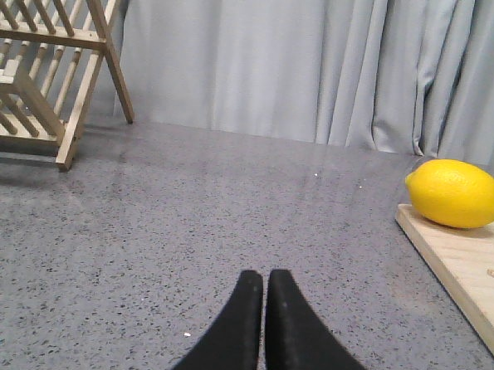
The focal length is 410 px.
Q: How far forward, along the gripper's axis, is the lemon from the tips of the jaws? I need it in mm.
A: 249mm.
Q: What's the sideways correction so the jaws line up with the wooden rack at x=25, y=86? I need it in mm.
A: 213mm to the left.
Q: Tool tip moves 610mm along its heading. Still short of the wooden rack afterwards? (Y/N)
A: N.
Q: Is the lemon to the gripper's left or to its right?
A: Right.
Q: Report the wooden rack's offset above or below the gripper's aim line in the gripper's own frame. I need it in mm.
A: 22mm up.
